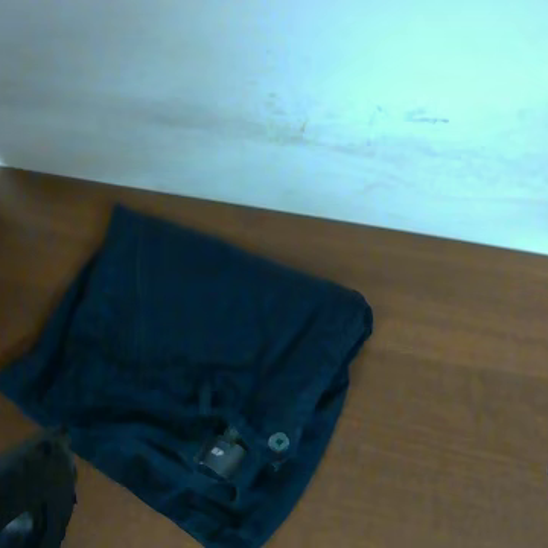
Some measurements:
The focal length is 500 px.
Question: Is the navy cloth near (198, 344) left or right of the robot hand?
Answer: Left

Question: How far forward is the navy cloth, measured from the fingertips along where the gripper points?
Answer: Roughly 32.2 cm

